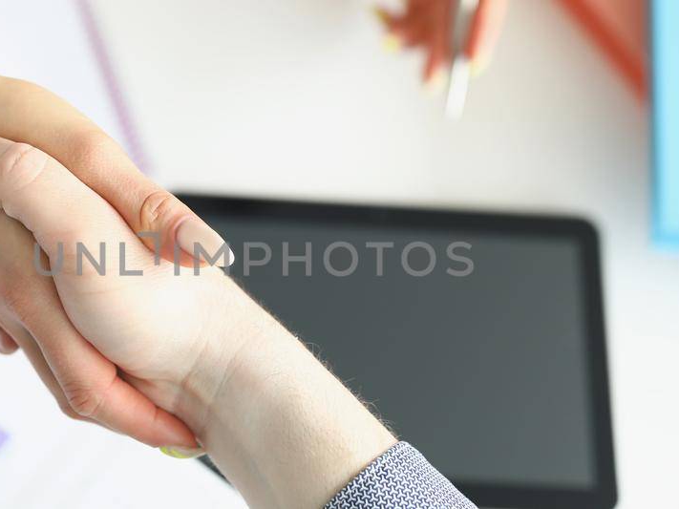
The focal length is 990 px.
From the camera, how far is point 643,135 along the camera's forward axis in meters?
0.86

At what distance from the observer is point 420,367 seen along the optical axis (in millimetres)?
748

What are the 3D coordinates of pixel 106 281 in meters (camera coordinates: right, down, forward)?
(-0.12, 0.01, 0.50)

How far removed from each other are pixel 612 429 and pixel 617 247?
0.15 meters

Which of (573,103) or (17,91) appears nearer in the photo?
(17,91)

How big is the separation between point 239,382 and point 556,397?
11.9 inches

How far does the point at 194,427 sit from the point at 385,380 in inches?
7.7

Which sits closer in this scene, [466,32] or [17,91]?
[17,91]

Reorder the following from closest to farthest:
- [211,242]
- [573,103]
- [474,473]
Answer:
[211,242] < [474,473] < [573,103]

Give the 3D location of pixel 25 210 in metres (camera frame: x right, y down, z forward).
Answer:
(-0.16, -0.02, 0.50)

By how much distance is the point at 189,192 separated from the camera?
30.5 inches

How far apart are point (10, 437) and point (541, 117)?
1.66 feet

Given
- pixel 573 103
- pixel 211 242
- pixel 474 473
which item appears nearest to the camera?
pixel 211 242

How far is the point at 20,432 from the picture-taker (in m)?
0.59

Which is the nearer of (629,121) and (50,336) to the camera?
(50,336)

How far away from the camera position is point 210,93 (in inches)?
32.1

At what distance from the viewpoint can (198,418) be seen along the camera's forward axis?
579 millimetres

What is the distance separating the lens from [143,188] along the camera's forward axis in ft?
1.70

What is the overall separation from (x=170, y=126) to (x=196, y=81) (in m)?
0.05

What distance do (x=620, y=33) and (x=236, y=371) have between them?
0.47 meters

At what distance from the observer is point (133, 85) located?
2.64ft

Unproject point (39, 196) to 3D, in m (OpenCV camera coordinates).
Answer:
(-0.15, -0.03, 0.50)

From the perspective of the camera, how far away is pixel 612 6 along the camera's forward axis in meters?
0.84
